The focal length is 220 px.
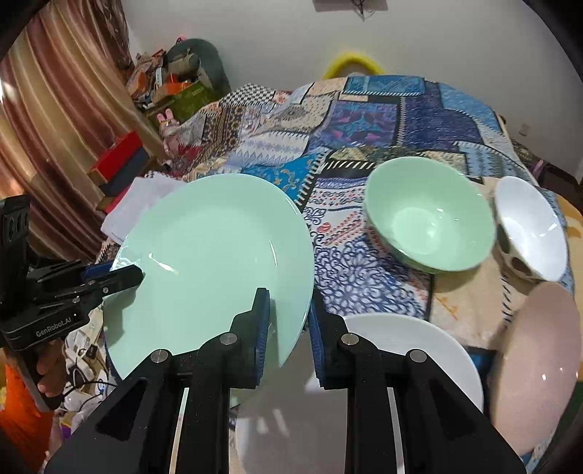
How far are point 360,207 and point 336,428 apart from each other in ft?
0.742

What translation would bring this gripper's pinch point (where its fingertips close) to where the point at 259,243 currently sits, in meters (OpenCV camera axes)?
(-0.018, -0.036, 0.021)

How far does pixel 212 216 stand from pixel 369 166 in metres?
0.221

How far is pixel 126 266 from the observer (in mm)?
158

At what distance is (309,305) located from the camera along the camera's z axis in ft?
0.358

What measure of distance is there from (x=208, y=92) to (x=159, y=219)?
1547 mm

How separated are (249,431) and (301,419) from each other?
43 mm

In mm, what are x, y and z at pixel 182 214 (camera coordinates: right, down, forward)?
(-91, -25, 184)

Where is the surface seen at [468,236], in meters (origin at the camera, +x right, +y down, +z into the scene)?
(0.188, -0.006, 0.174)

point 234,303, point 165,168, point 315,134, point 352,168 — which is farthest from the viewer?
point 165,168

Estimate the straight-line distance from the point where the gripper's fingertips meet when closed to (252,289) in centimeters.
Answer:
2.4

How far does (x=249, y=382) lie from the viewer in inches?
2.51

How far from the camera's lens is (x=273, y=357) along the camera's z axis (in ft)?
0.347

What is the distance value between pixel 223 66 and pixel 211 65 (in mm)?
140

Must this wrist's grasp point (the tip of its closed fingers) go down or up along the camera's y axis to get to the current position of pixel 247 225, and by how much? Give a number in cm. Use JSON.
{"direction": "up", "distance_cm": 4.8}

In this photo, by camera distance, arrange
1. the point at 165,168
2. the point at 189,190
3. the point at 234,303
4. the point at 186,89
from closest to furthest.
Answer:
the point at 234,303 → the point at 189,190 → the point at 165,168 → the point at 186,89

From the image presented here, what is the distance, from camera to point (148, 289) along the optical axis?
0.159m

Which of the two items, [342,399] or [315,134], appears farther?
[315,134]

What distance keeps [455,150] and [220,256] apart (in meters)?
0.460

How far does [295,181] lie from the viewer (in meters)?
0.323

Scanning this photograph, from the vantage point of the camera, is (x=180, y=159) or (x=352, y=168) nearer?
(x=352, y=168)

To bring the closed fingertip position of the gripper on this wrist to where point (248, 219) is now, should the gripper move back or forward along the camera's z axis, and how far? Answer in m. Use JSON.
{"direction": "forward", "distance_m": 0.031}

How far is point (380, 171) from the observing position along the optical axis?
0.710 ft

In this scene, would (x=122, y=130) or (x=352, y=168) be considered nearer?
(x=352, y=168)

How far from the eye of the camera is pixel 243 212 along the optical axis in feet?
0.540

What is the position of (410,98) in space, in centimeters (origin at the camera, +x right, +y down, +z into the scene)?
(35.1, -40.2, 46.3)

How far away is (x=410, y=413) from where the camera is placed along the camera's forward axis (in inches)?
1.79
